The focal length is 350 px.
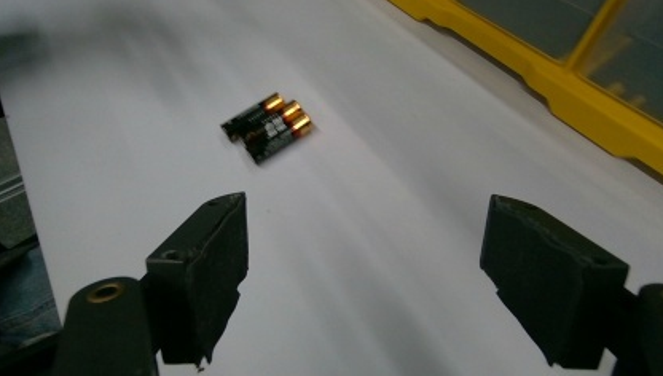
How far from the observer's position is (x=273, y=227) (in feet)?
0.721

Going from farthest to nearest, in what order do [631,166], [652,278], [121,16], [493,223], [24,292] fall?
[121,16]
[24,292]
[631,166]
[652,278]
[493,223]

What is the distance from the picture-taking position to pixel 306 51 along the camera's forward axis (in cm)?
30.6

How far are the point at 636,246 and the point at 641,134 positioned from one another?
0.067 metres

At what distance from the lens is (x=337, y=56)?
299mm

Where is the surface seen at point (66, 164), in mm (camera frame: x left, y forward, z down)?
(202, 262, -18)

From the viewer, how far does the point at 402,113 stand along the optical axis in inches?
10.20

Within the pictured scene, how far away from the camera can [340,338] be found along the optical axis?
18.3cm

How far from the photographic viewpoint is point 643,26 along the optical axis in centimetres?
18.8

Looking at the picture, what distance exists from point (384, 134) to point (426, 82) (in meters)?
0.063

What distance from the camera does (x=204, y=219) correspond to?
0.258ft

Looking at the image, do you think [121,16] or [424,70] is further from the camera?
[121,16]

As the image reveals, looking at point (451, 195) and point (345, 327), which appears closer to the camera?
point (345, 327)

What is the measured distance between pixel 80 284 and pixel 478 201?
251 millimetres

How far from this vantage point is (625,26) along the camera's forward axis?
0.194 meters

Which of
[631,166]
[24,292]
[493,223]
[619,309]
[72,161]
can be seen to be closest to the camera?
[619,309]

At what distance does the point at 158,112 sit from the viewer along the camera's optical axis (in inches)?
11.13

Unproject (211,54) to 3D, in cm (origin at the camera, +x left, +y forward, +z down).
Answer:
(11.0, 31.6, -12.2)

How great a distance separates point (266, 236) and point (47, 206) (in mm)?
164

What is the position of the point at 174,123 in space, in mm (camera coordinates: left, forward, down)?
(125, 275, -51)

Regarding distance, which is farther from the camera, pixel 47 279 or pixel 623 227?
pixel 47 279

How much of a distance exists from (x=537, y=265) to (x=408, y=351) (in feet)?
0.392

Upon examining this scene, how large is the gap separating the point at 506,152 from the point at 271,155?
6.36 inches
